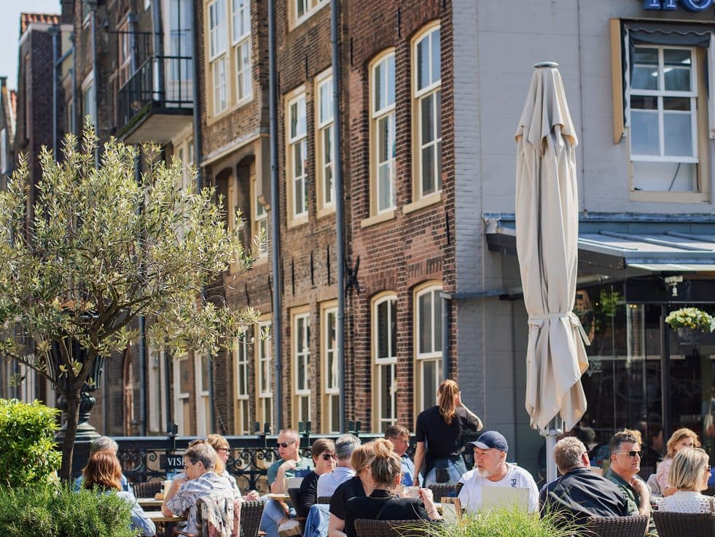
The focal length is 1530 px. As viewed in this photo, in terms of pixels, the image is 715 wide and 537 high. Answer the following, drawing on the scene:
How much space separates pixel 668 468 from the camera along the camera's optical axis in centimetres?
1133

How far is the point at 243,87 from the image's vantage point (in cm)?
2541

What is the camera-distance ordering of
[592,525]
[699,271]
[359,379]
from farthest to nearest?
1. [359,379]
2. [699,271]
3. [592,525]

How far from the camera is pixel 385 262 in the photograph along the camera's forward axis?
19557 millimetres

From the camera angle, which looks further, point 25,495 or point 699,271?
point 699,271

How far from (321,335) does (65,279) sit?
1028 cm

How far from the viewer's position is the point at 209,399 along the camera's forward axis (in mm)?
27624

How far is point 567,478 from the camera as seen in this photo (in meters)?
9.29

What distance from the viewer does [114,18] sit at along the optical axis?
36302 millimetres

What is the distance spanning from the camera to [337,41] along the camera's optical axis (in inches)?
824

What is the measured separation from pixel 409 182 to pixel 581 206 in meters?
2.46

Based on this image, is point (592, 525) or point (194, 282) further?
point (194, 282)

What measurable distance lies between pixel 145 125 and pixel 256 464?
14.4 m

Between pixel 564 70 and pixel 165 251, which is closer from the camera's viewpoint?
pixel 165 251

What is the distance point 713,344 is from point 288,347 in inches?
318

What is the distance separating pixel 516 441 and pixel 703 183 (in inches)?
145

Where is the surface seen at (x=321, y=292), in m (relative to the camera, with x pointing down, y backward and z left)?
(0.34, -21.87, 0.52)

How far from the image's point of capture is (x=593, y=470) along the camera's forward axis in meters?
9.46

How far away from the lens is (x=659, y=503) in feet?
32.9

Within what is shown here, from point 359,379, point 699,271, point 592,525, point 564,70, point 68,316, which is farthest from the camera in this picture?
point 359,379

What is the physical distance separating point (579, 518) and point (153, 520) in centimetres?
356

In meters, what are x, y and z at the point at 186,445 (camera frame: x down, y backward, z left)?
(1.79, -15.55, 1.73)

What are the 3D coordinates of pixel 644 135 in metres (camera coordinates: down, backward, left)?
(-1.53, -17.55, -3.30)
